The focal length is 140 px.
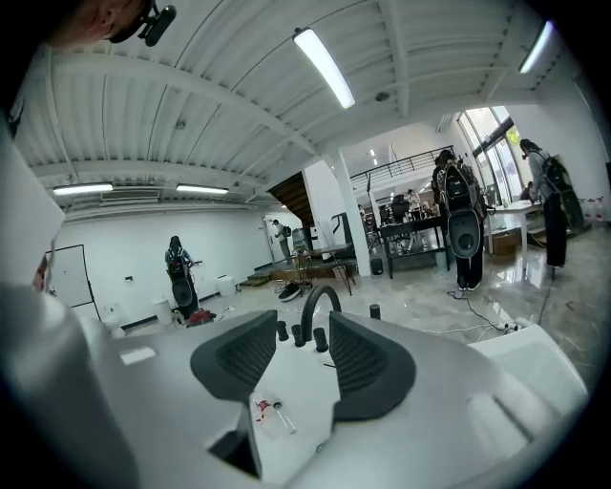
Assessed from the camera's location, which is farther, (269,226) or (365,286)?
(269,226)

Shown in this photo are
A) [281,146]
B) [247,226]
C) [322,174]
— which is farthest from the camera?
[247,226]

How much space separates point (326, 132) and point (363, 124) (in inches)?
29.94

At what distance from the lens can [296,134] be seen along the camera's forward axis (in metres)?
2.148

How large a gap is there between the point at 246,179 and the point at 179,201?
7.026ft

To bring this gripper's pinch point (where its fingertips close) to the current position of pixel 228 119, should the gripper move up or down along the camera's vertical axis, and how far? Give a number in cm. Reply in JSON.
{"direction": "up", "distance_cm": 182.8}

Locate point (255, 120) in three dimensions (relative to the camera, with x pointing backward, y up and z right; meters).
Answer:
(-1.782, 1.869, -0.756)

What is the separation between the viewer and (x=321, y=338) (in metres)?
0.475

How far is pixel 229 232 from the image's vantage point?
4550mm

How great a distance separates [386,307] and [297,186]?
3948 millimetres

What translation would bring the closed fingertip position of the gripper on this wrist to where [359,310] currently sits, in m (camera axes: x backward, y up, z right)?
(-1.503, -0.788, 0.678)

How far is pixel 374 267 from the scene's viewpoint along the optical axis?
2618 millimetres

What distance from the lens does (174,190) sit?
280.2 cm

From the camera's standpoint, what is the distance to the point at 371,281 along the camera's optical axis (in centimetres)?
235.8

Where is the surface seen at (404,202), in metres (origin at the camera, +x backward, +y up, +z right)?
(-2.883, 0.899, 2.292)

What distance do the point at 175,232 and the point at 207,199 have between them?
1.448m

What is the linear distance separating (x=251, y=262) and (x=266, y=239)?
1203 millimetres

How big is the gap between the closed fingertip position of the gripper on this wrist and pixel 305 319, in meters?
0.216

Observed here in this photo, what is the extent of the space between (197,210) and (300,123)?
3675 millimetres

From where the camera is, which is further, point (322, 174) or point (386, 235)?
point (322, 174)

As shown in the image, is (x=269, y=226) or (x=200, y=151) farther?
(x=269, y=226)

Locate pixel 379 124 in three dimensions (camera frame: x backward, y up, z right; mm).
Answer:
(-2168, 2285, 1457)

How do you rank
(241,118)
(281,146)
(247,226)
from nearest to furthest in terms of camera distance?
(241,118) < (281,146) < (247,226)

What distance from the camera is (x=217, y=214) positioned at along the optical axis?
4.276 m

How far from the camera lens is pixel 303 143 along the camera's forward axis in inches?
96.32

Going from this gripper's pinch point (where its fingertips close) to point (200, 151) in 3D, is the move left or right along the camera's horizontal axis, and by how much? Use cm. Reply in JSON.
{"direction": "left", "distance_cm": 184.2}

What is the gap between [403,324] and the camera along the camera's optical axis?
3.662ft
